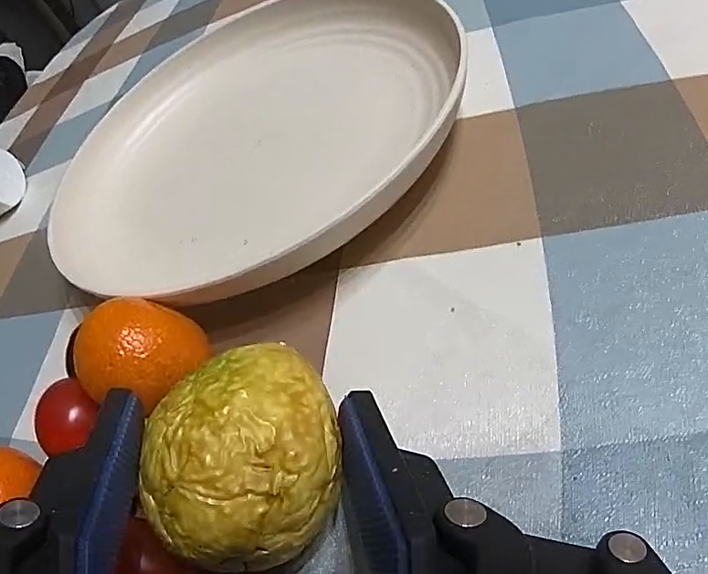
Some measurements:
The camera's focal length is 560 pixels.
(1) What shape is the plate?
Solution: Round with a raised rim
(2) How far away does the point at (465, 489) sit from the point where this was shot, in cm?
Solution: 13.1cm.
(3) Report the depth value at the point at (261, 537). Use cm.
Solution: 10.4cm.
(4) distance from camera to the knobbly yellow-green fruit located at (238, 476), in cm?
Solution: 10.2cm.
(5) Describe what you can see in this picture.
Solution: A black and blue gripper is around a wrinkled yellow-green fruit, with orange and red fruits beside it and an empty cream plate on a checked tablecloth.
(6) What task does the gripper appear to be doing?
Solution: It seems to be picking up a piece of fruit, perhaps to put it on the plate.
